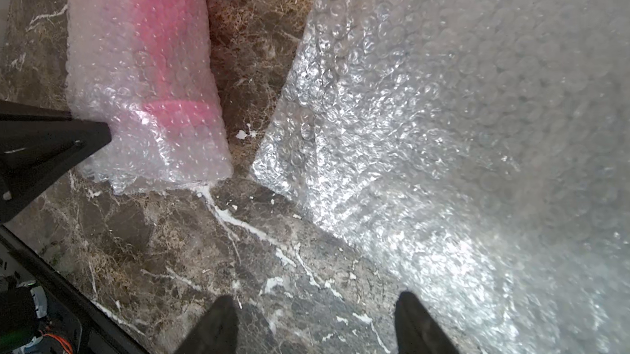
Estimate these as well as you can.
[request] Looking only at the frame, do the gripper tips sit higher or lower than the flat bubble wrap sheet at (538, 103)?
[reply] lower
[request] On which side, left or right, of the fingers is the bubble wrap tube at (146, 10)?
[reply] left
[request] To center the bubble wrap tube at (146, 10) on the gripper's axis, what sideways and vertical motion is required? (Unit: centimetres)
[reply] 11.9 cm left, 6.8 cm up
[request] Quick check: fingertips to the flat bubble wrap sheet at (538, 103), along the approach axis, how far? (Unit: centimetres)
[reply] 8.1 cm
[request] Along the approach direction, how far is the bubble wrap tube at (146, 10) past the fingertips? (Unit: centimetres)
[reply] 16.2 cm
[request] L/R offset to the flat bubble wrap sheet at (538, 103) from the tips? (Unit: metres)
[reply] 0.111 m right
